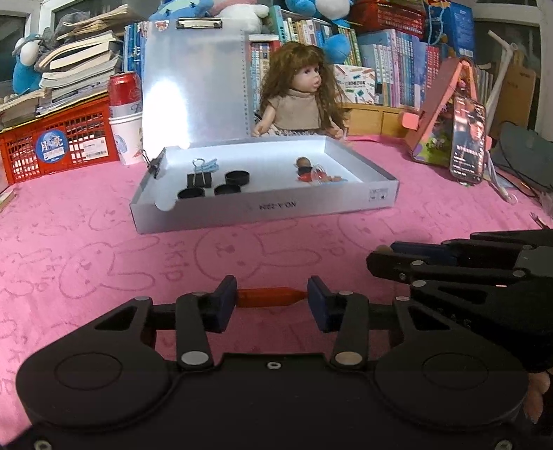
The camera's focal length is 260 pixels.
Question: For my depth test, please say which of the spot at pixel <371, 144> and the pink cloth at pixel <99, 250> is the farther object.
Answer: Of the pair the spot at pixel <371, 144> and the pink cloth at pixel <99, 250>, the one farther out is the spot at pixel <371, 144>.

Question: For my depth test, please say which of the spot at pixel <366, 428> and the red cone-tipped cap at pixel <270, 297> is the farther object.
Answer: Of the pair the spot at pixel <366, 428> and the red cone-tipped cap at pixel <270, 297>, the one farther out is the red cone-tipped cap at pixel <270, 297>.

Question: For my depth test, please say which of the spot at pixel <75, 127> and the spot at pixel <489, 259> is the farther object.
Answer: Of the pair the spot at pixel <75, 127> and the spot at pixel <489, 259>, the one farther out is the spot at pixel <75, 127>.

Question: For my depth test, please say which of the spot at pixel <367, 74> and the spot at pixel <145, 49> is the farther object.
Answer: Of the pair the spot at pixel <367, 74> and the spot at pixel <145, 49>, the one farther out is the spot at pixel <367, 74>.

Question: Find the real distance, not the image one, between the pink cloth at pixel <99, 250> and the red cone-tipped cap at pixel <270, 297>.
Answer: distance from the pink cloth at pixel <99, 250> to the red cone-tipped cap at pixel <270, 297> is roughly 19.4 centimetres

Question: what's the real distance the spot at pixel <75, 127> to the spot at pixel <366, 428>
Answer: A string stretched from the spot at pixel <75, 127> to the spot at pixel <366, 428> would measure 65.4 centimetres.

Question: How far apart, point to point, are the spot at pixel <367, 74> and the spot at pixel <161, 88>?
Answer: A straight line from the spot at pixel <367, 74> to the spot at pixel <161, 88> would be 48.7 centimetres long.

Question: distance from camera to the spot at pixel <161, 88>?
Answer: The range from the camera to the spot at pixel <161, 88> is 43.3 centimetres.

